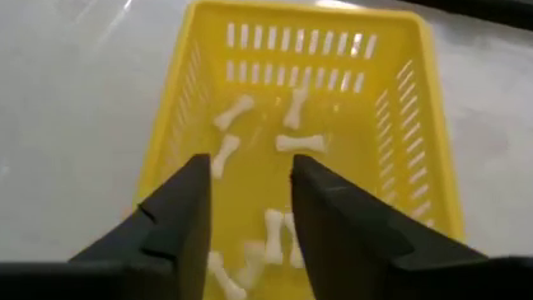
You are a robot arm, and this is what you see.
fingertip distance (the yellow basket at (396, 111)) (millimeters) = 117
